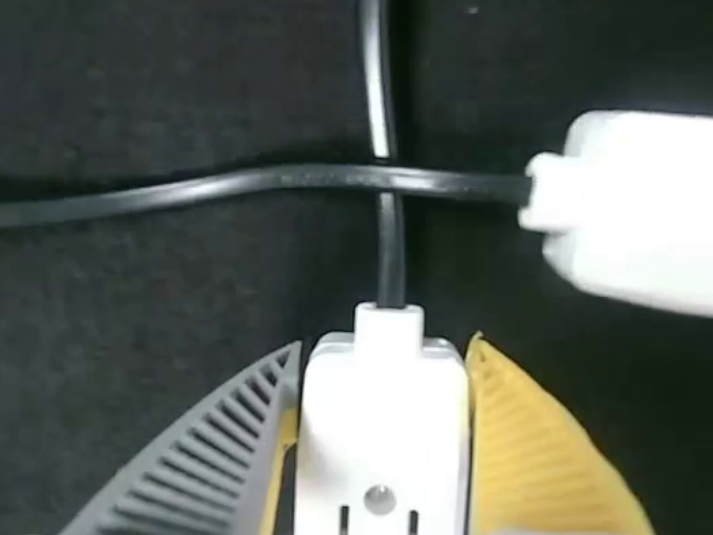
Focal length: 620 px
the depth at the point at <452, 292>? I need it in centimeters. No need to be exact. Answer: 12cm
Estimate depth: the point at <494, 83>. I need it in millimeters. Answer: 105mm
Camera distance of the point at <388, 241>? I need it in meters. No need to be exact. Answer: 0.10m
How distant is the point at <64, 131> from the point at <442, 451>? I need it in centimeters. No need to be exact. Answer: 9cm
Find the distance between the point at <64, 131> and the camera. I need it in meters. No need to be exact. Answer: 0.11m
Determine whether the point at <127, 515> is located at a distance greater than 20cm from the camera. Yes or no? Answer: no
